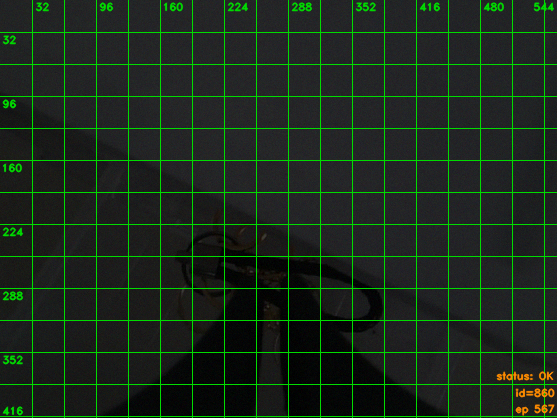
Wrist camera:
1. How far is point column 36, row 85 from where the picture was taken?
145 mm
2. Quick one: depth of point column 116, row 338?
356 mm
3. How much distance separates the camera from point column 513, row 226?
123 mm
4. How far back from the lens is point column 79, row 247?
378 mm
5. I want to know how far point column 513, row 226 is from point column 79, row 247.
352 mm
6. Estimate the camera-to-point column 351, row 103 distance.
139 mm
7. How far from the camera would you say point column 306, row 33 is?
148 mm
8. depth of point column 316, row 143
135 mm
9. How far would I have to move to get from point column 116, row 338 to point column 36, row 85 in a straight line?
267 mm
